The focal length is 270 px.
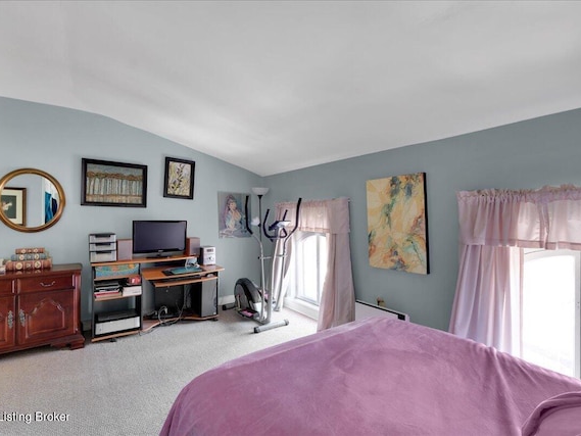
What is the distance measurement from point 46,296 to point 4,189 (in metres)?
1.30

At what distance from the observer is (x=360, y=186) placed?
322cm

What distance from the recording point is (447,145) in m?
2.47

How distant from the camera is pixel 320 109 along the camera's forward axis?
2412mm

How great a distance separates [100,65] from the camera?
2.28 metres

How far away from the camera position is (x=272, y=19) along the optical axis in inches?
60.6

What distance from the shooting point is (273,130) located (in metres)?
2.99

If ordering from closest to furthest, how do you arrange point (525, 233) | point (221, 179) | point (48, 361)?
point (525, 233) → point (48, 361) → point (221, 179)

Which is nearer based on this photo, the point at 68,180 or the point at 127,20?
the point at 127,20

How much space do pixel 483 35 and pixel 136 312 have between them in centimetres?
401

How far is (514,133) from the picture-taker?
2095 millimetres

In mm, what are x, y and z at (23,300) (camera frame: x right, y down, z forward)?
(-2649, 821, 2611)

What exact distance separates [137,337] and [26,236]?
1709 mm

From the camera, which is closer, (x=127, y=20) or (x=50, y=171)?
(x=127, y=20)

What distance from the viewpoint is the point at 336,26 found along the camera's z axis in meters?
1.51

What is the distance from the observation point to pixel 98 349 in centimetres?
285

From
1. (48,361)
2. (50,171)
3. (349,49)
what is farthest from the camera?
(50,171)

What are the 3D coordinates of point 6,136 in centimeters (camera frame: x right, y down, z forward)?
(-315, -90, 291)

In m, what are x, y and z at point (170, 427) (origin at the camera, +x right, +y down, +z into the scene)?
(-0.55, 0.95, 1.21)

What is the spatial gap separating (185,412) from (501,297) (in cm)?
227

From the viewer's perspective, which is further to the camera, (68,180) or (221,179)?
(221,179)

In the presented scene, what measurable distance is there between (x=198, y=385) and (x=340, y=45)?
1982 mm

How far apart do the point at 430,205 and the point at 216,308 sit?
3000mm
